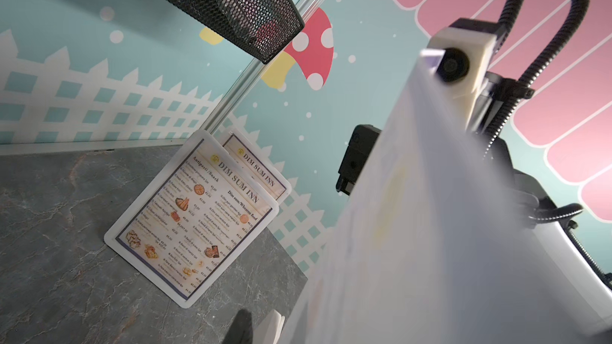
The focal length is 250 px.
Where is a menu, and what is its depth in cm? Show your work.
Position in the image: (206, 208)
Opposite edges: (150, 268), (239, 171)
Size in the image = √((239 − 150)² + (268 − 171)²) = 132 px
Real size ≈ 20.0 cm
Depth = focal length × real size / size in the image = 250 × 20.0 / 132 = 37.9 cm
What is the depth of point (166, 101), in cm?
59.5
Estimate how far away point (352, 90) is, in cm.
68.1
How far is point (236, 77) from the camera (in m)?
0.74
